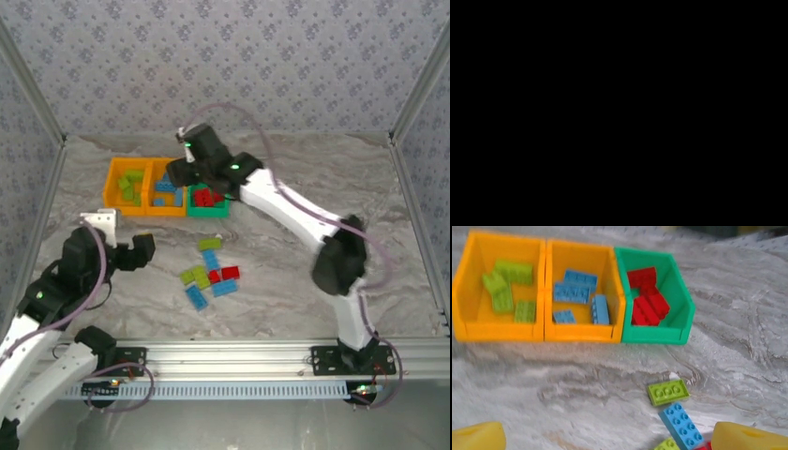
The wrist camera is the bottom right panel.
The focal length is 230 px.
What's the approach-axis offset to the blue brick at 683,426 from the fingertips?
The blue brick at 683,426: 18.2 cm.

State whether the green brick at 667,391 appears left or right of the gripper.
right

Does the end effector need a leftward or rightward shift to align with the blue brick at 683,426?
My answer: right.

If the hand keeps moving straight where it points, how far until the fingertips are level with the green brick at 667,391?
The green brick at 667,391 is 23.4 cm ahead.

